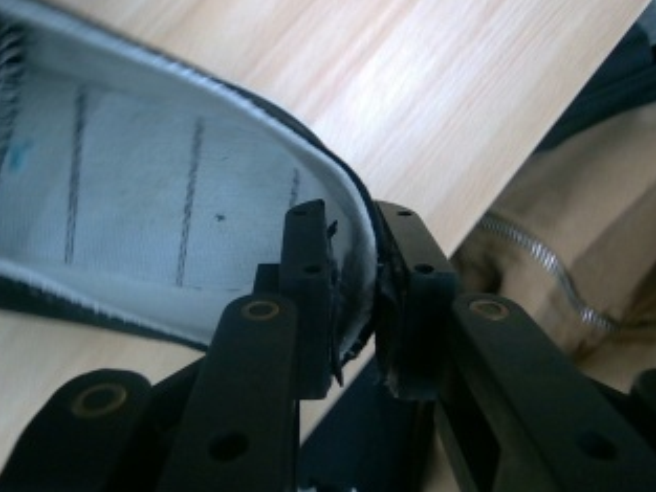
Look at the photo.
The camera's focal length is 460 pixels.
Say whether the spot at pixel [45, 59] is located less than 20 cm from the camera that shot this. yes
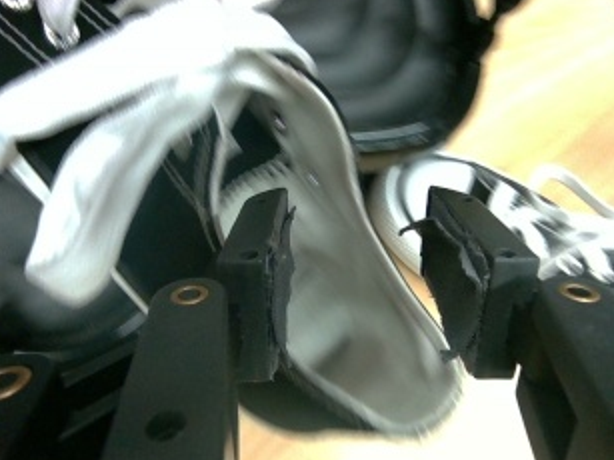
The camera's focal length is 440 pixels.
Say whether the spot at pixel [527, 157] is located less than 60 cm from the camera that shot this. yes
